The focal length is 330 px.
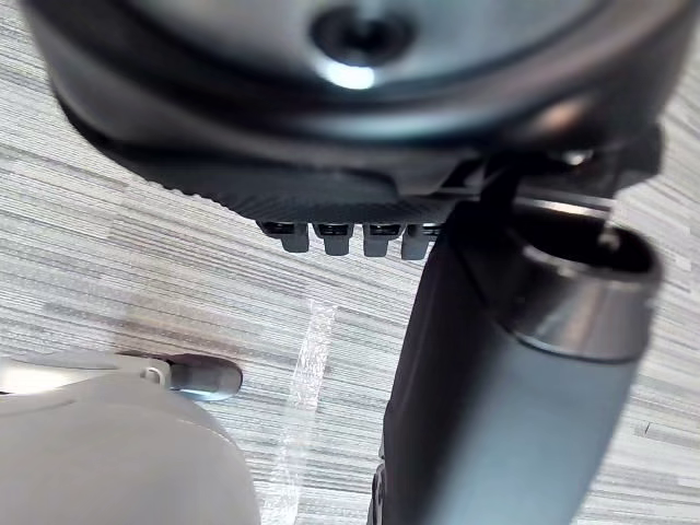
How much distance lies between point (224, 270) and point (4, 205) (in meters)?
0.304

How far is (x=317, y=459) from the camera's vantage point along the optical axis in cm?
55.6

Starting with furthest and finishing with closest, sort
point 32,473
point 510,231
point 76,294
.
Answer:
point 76,294 → point 32,473 → point 510,231

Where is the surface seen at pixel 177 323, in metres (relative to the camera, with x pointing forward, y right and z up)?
(0.500, -0.287, -0.068)

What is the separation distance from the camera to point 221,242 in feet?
1.738

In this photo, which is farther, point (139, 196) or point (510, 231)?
point (139, 196)

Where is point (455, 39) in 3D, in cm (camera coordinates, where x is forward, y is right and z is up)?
(3.9, 1.1, 2.9)

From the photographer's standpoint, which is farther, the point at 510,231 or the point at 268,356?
the point at 268,356

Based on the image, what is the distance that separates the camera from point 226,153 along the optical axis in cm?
5.2

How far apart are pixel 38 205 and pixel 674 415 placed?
1.476 m

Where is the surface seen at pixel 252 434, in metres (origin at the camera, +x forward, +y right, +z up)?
(0.525, -0.182, -0.251)

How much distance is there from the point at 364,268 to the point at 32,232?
0.495 meters

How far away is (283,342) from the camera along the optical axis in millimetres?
549

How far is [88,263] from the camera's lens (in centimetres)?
47.2

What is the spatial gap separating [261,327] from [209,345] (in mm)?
82

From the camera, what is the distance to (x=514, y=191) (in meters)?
0.046

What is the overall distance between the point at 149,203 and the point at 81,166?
0.104 meters

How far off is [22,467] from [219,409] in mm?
398

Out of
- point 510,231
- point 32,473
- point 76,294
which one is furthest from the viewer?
point 76,294

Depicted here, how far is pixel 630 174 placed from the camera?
0.047 metres

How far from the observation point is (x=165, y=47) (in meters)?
0.041

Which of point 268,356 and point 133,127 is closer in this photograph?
point 133,127

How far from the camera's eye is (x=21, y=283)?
0.447 m
